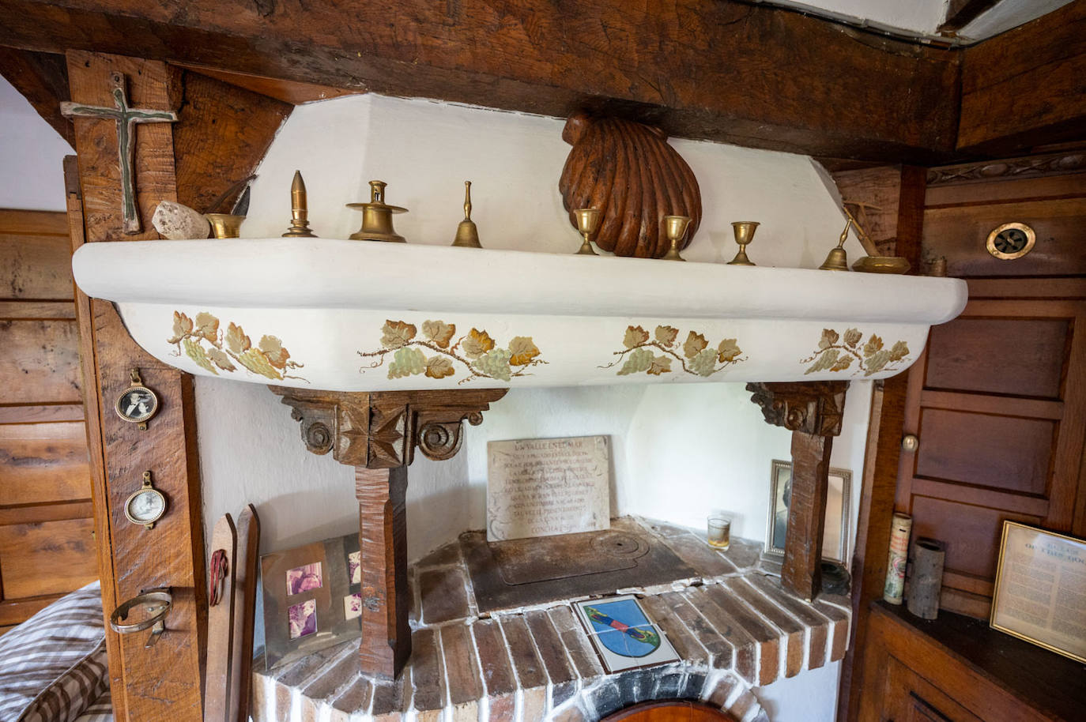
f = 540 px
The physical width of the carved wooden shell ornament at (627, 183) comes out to 246 mm.
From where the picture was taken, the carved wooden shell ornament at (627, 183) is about 1040 mm away.
